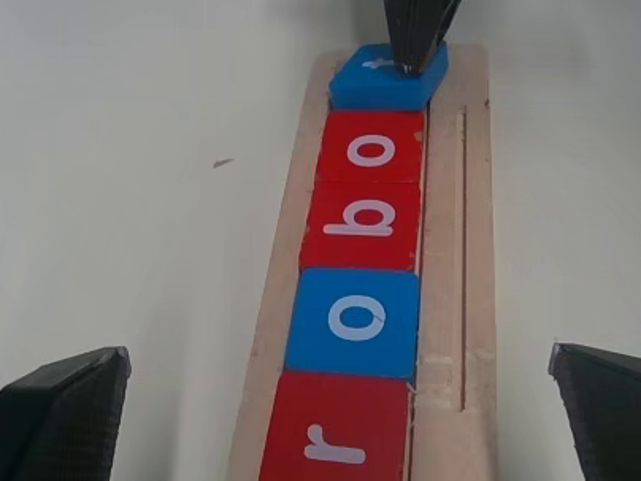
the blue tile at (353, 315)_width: 2.7 centimeters
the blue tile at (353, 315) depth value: 14.2 centimeters
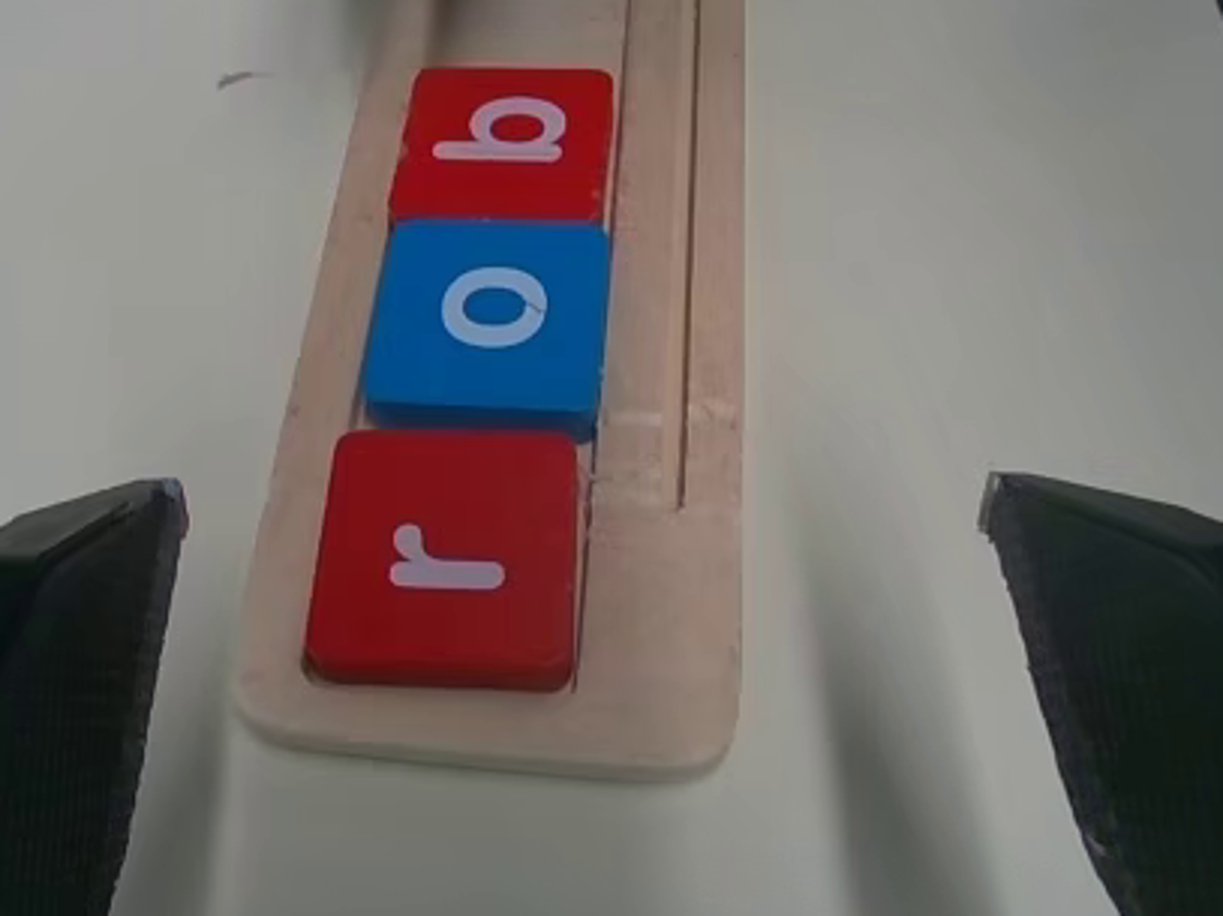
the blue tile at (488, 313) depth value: 14.4 centimeters
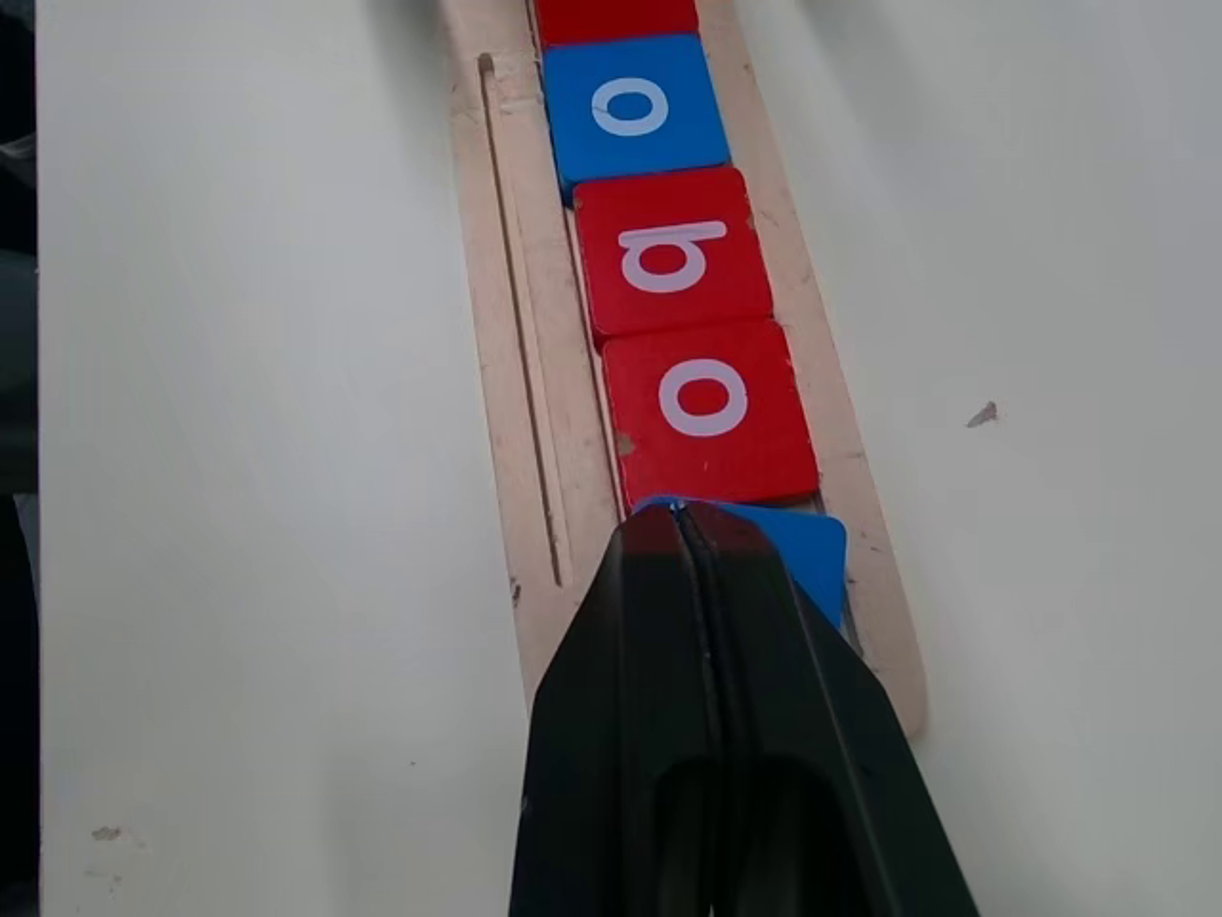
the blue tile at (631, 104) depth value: 12.5 centimeters
